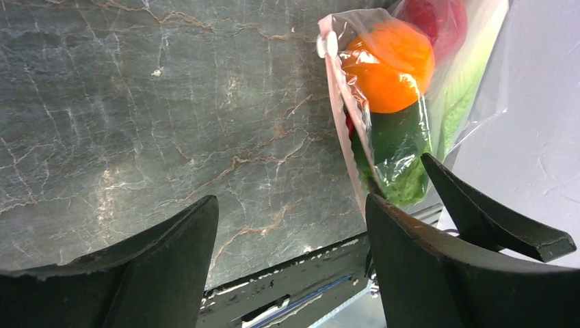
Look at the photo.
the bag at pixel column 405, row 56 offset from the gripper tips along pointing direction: 130 mm.
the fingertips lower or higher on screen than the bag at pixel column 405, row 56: Lower.
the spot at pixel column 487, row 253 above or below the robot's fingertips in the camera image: Below.
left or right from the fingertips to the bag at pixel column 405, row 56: Right.
